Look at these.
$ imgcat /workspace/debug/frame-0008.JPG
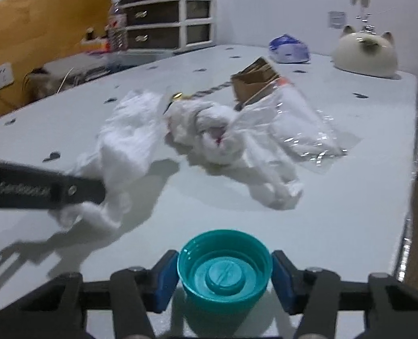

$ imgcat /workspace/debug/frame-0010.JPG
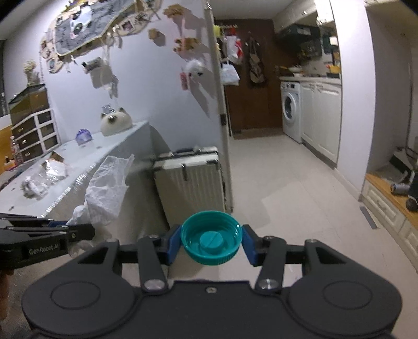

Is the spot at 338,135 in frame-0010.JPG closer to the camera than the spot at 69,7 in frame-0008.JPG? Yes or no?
no
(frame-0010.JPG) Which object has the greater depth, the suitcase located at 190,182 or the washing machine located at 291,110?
the washing machine
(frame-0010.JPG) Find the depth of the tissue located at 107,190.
22.4cm
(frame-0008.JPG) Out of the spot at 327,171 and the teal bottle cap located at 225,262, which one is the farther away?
the spot at 327,171
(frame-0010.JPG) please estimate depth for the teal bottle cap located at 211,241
13.4cm
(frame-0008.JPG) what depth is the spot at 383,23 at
71.8cm
